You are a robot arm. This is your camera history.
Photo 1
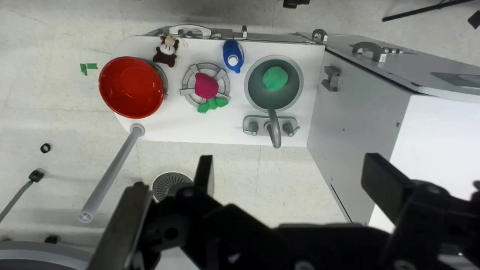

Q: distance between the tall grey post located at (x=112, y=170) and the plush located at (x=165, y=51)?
322 millimetres
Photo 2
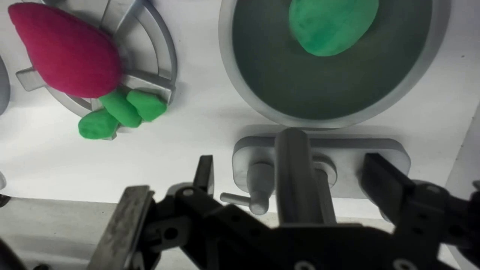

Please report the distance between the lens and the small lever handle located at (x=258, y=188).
231 millimetres
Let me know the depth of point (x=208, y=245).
97 millimetres
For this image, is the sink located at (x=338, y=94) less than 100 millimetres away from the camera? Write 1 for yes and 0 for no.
0
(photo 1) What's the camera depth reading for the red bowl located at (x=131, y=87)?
743 millimetres
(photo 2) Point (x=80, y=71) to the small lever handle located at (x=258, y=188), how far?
162 millimetres
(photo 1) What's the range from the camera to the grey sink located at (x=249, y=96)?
763 millimetres
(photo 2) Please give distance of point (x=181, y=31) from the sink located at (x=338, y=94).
137 millimetres
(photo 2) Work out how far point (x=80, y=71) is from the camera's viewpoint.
200 millimetres
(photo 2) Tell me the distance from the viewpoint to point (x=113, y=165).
307 millimetres
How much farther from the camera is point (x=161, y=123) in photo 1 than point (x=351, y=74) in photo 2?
589 millimetres
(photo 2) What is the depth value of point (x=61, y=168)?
321 millimetres
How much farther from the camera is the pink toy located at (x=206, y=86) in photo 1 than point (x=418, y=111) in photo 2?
474 millimetres
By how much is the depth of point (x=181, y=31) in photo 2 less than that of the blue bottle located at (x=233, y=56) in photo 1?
442 millimetres
